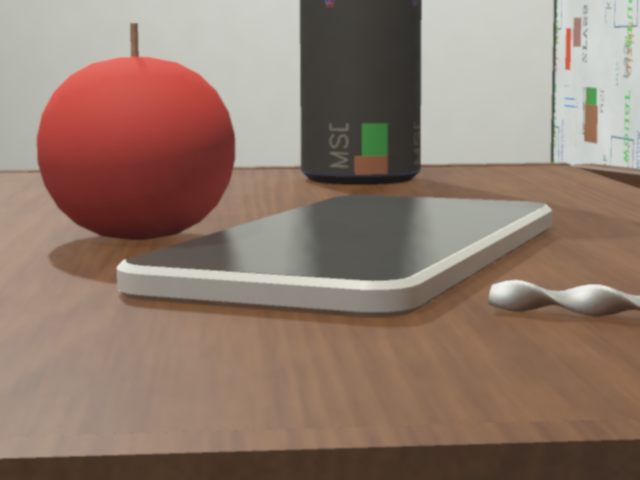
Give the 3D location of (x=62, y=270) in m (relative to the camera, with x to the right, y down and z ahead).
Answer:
(-0.069, 0.008, 0.347)

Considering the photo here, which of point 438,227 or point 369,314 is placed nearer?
point 369,314

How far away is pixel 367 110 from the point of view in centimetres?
54.5

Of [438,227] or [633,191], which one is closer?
[438,227]

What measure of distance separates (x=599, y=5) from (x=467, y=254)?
626mm

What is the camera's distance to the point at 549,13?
3274 millimetres

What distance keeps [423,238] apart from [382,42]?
0.701 feet

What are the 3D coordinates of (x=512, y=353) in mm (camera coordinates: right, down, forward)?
(37, 22, 251)

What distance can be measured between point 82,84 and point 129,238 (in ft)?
0.158

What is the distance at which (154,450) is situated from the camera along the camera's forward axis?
19.1 centimetres

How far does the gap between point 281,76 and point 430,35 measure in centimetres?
46.2

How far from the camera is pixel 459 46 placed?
339.3cm

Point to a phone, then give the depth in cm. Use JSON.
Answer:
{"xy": [339, 255], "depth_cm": 31.8}

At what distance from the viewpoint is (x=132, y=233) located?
387 millimetres

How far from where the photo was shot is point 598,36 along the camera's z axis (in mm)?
911

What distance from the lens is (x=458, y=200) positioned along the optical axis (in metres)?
0.428

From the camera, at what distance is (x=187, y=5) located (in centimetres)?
374.8
